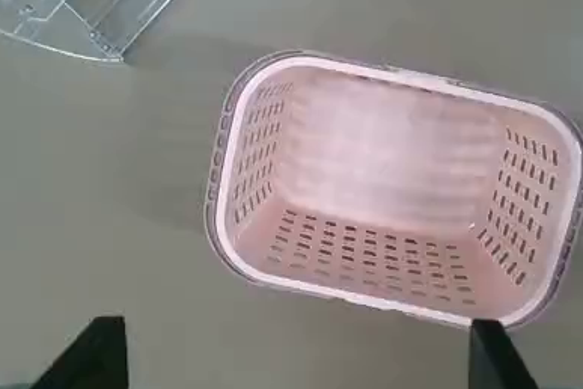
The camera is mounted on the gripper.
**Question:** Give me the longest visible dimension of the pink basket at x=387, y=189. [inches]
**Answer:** 11.7

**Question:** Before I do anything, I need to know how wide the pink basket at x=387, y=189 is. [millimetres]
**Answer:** 200

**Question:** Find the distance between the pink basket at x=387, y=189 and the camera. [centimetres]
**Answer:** 64.7

